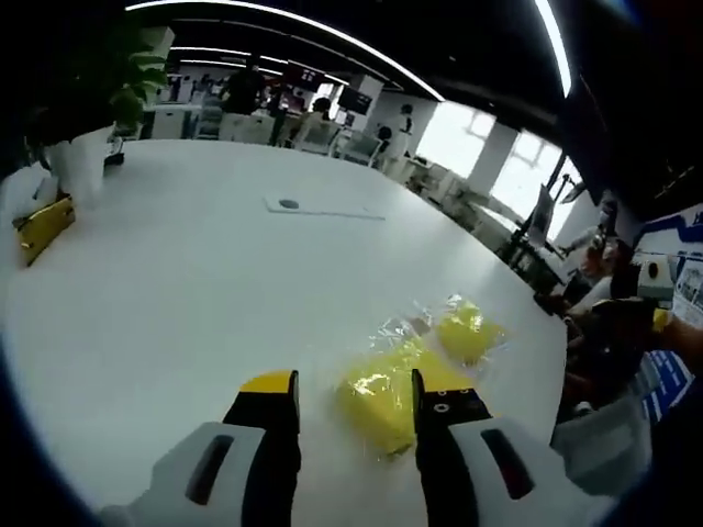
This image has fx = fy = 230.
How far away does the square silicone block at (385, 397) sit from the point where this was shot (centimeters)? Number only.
14.6

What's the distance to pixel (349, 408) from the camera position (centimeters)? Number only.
15.6

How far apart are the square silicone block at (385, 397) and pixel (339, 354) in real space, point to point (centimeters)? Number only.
7.6

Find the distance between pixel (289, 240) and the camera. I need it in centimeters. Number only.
33.6

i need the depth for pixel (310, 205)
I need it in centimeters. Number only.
46.5

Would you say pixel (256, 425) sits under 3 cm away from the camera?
Nope

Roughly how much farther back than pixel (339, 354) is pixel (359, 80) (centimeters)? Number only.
466.8

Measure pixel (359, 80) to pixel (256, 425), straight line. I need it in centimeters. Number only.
698.7

